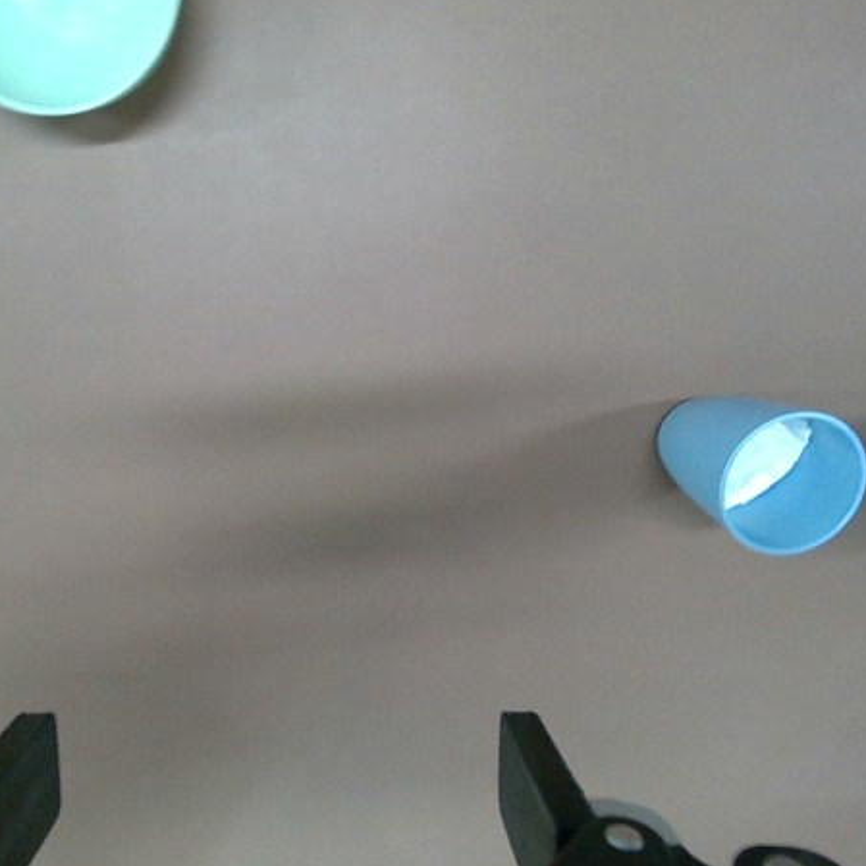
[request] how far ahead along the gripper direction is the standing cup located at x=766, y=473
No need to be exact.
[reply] Approximately 30 cm.
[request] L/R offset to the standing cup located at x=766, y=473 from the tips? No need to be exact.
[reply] 28 cm to the right.
